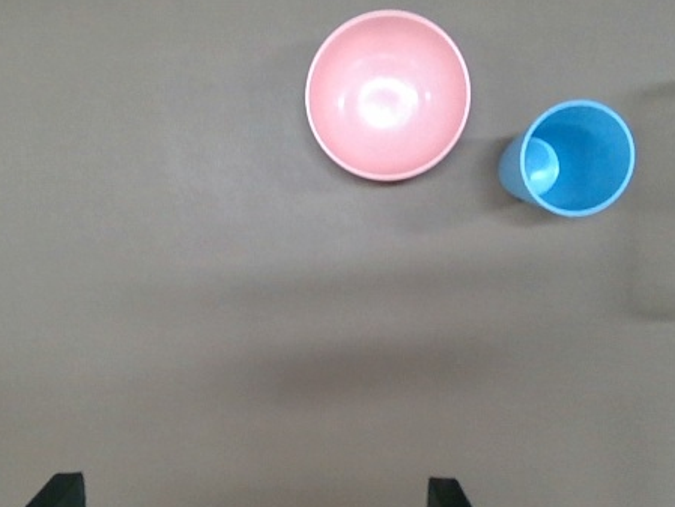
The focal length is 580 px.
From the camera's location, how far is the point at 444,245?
1.803 feet

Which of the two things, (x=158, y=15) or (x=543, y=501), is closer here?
(x=158, y=15)

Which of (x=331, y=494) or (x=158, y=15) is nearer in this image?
(x=158, y=15)

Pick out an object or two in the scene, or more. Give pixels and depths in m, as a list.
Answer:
- blue cup (575,160): 0.512 m
- pink bowl (388,95): 0.525 m

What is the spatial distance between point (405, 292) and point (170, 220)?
23.1cm

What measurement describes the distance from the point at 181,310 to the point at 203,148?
0.155 m

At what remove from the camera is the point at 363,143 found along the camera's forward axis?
0.524 m

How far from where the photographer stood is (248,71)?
21.04 inches

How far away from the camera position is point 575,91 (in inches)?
21.29

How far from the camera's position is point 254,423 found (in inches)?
22.00

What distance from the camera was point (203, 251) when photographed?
54.5 centimetres

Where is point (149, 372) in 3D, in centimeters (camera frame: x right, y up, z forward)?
(-18.4, -11.6, 55.3)

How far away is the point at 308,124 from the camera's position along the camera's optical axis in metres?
0.539

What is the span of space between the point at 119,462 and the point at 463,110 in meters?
0.463

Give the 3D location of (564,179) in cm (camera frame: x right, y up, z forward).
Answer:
(19.8, 6.4, 52.5)

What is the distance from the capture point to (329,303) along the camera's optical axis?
21.71 inches

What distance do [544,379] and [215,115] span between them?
39.8cm
